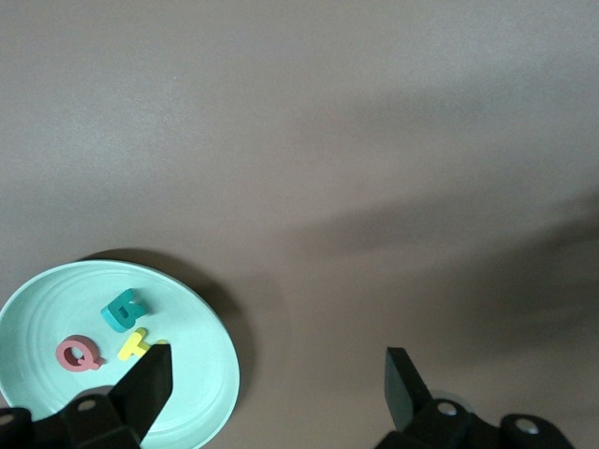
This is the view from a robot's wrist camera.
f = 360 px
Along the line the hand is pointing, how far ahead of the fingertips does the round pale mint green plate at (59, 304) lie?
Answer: 5.3 inches
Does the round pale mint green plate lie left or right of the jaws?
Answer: left
